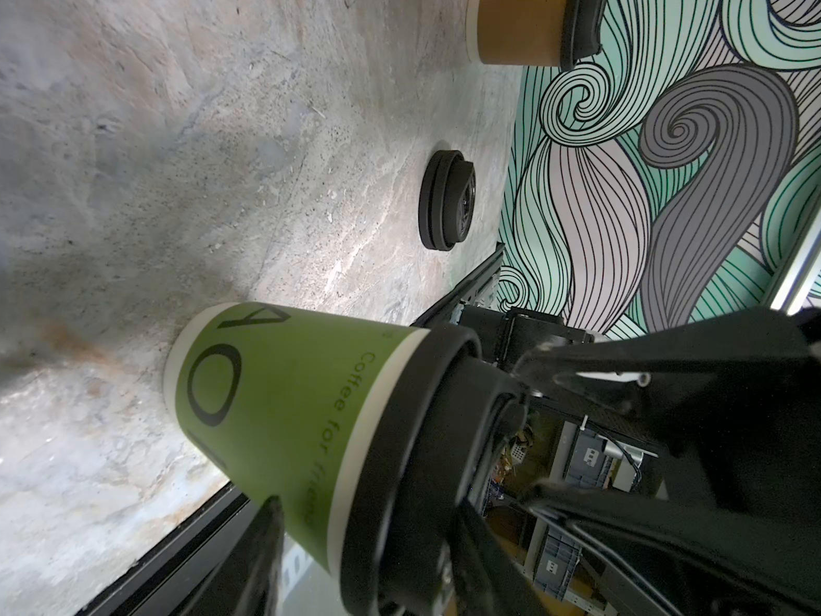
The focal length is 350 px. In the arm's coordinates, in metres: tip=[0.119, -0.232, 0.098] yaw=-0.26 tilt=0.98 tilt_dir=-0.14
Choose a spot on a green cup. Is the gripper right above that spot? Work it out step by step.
Green cup: pixel (279, 403)
Going straight down, the gripper lands at: (256, 454)
Offset right in the image ≈ 0.004 m
Offset up in the image ≈ 0.021 m
Image right, in the arm's axes = (cos(yaw), sin(yaw)) = (cos(-0.26), sin(-0.26)) = (0.966, -0.257)
Image up, in the arm's axes = (-sin(yaw), cos(yaw)) = (0.257, 0.966)
Move = offset right × image right + offset up × image up = 0.004 × (0.966, -0.257) + 0.021 × (0.257, 0.966) = (0.009, 0.019) m
Goal = tip + move = (0.119, -0.232) + (0.009, 0.019) = (0.128, -0.213) m
Distance to move = √(0.009² + 0.019²) = 0.021 m
Lined up (within 0.02 m)? 0.021 ≥ 0.02, so no
